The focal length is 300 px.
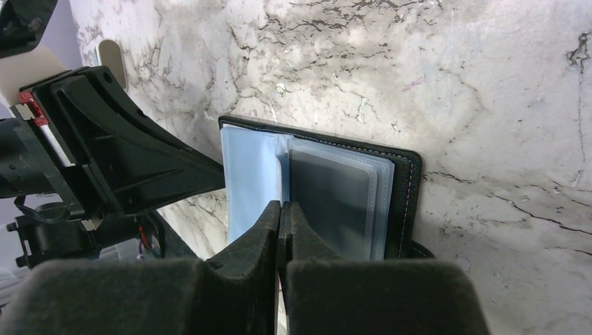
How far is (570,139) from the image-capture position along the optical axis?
9.1 cm

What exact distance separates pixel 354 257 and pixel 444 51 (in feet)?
0.338

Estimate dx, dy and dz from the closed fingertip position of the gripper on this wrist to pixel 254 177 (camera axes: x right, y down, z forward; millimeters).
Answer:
(-23, -13, 57)

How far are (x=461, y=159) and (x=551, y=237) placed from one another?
3.8 cm

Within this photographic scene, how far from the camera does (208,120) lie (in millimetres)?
255

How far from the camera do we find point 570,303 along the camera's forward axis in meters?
0.100

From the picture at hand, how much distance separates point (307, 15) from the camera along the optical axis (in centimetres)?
15.3

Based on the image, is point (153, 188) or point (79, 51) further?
point (79, 51)

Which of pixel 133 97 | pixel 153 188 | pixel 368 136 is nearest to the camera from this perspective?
pixel 368 136

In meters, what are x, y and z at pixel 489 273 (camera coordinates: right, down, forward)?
(0.075, 0.041, 0.117)

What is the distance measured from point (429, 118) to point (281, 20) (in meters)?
0.099

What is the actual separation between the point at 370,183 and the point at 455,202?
0.120 ft

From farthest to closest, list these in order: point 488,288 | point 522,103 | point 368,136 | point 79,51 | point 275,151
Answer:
1. point 79,51
2. point 275,151
3. point 368,136
4. point 488,288
5. point 522,103

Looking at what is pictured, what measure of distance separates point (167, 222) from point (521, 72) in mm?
407

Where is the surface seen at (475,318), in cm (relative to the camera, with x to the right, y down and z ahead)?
(1.8, 1.5, 3.0)

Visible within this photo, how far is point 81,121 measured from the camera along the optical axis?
0.190 m

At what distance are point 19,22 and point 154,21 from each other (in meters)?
0.138

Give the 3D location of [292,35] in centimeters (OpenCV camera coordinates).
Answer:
(-0.3, -7.3, 16.4)

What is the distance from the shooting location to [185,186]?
0.758 ft

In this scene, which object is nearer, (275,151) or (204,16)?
(275,151)

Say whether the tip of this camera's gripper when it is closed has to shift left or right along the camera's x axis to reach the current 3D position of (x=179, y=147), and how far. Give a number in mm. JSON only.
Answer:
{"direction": "left", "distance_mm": 82}

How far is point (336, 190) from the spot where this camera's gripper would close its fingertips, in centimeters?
2.9

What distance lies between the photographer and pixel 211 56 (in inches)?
9.02

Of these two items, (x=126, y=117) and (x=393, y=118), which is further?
(x=126, y=117)

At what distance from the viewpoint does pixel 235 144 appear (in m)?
0.212

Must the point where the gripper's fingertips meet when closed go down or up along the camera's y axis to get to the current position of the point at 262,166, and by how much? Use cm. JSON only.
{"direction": "up", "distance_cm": 2.0}

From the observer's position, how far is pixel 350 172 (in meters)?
0.149
